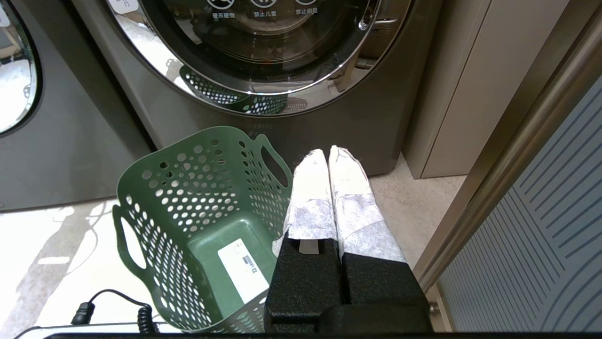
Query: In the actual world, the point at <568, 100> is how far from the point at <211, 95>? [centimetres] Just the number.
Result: 56.2
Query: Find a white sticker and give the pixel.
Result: <242, 268>
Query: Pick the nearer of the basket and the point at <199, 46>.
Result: point at <199, 46>
